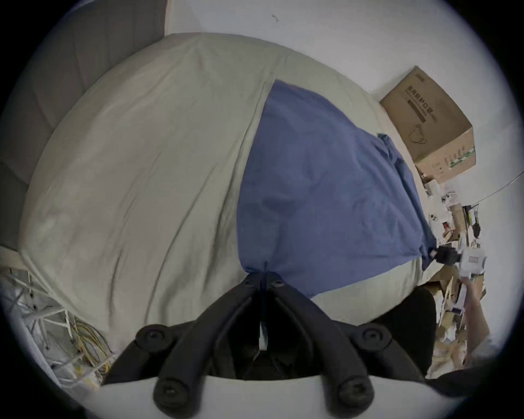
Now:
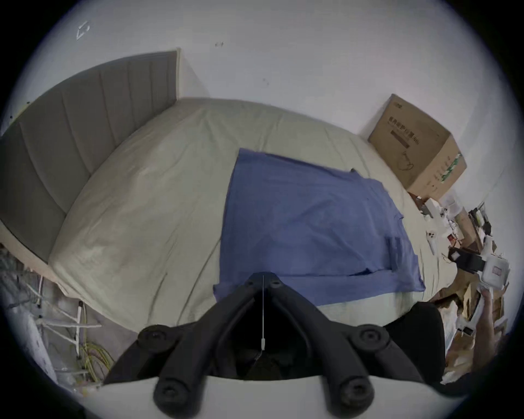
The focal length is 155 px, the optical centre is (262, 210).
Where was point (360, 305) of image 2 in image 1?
[373, 288]
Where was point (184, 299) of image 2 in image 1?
[150, 287]
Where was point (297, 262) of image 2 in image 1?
[314, 230]
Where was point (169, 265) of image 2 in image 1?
[127, 235]
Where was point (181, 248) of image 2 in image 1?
[144, 207]
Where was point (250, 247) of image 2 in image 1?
[248, 205]
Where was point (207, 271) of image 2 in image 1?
[181, 243]
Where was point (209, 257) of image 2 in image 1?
[184, 221]
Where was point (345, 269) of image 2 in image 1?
[365, 243]
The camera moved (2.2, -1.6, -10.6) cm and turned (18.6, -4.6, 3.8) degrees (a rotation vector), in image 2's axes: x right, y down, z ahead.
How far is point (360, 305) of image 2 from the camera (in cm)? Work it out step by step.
In image 1: (373, 288)
Lens distortion: too large to triangulate
Depth ≈ 25.1 cm
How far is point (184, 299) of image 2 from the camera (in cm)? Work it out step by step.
In image 1: (150, 287)
Lens distortion: too large to triangulate
Depth ≈ 20.8 cm
